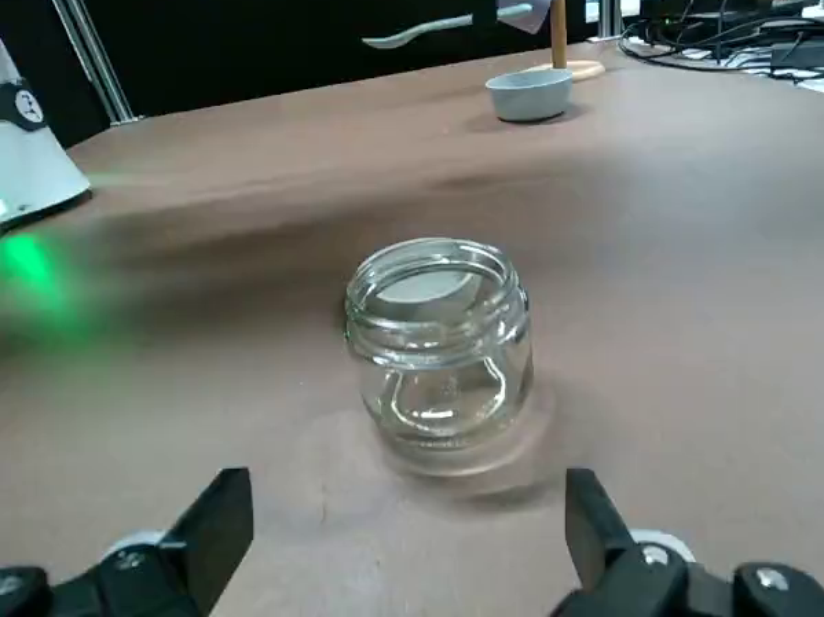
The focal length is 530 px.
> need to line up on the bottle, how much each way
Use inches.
0.3 in right and 0.7 in up.
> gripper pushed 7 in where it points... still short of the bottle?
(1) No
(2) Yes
1
